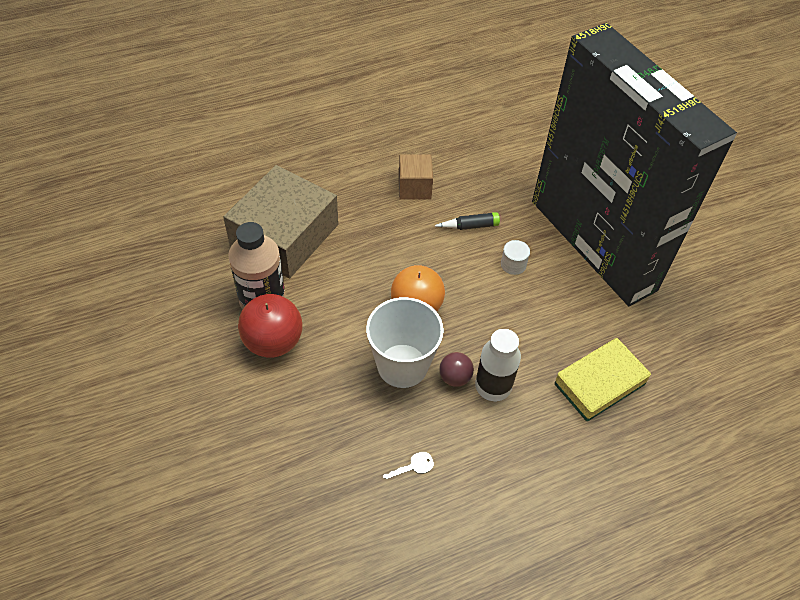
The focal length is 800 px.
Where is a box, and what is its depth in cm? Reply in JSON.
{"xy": [287, 215], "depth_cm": 100.3}
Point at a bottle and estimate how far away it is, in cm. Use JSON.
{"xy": [255, 264], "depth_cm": 91.0}
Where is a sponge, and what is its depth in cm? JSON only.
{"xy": [602, 379], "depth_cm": 91.9}
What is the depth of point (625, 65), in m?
0.858
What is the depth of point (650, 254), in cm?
92.6
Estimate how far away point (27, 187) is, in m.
1.096
